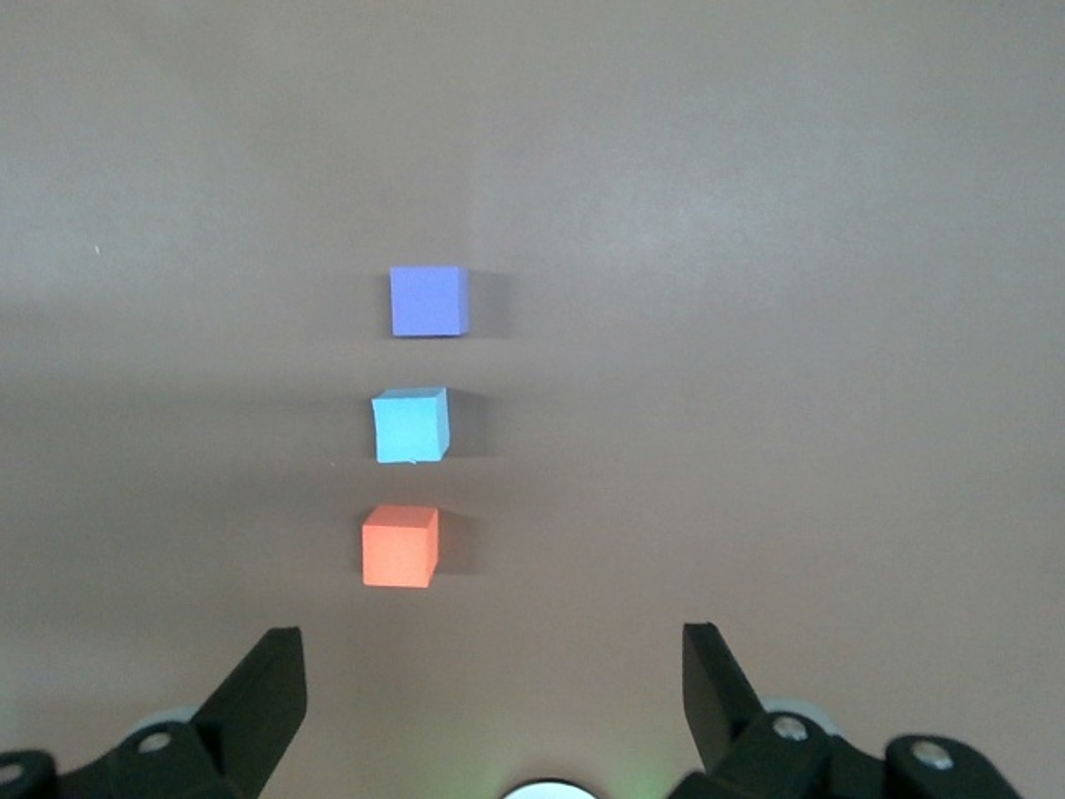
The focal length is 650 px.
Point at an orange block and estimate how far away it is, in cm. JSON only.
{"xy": [401, 533], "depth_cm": 61.1}
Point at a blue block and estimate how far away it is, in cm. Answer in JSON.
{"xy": [430, 295], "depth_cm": 56.8}
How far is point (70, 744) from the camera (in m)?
0.74
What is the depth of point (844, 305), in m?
0.61
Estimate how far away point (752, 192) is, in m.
0.59
